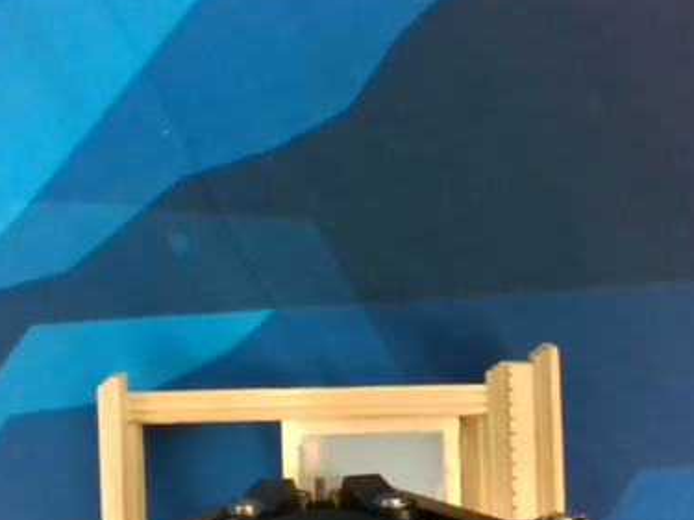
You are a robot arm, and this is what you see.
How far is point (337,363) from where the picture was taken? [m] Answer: 0.287
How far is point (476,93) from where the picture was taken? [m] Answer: 0.285
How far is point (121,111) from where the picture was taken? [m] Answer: 0.278
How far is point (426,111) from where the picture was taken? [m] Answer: 0.284
